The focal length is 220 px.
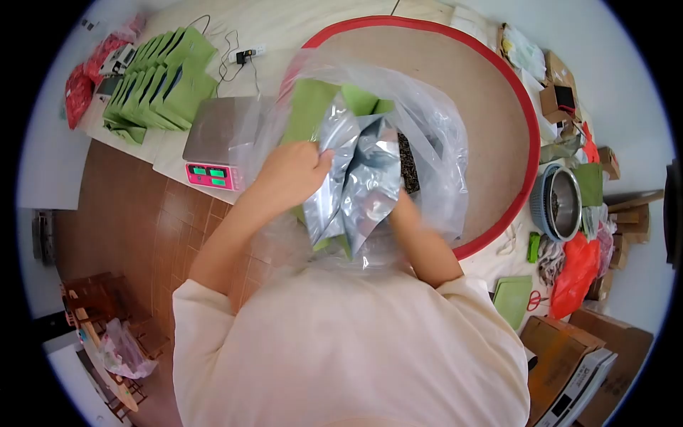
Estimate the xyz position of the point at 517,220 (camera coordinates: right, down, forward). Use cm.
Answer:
(64.6, 2.0, 65.8)

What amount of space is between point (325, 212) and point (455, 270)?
21.8 centimetres

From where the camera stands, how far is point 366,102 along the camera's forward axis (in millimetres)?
224

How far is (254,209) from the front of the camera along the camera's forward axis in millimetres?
219

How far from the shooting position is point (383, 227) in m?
0.39

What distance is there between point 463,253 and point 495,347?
47.3 centimetres

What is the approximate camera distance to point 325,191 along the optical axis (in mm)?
292

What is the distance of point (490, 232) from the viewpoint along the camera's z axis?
1.907ft

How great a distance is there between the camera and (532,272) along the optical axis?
653 millimetres

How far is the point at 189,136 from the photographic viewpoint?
539 mm

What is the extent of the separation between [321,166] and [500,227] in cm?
61.0

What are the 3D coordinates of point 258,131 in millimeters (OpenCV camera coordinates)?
(-166, -153, 359)

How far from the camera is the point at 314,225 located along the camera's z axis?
0.28 metres

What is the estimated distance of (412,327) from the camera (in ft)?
0.66

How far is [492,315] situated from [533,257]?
728 millimetres

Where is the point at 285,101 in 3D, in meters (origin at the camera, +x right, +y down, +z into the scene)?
(-0.119, -0.212, 0.361)

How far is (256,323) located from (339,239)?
0.15m
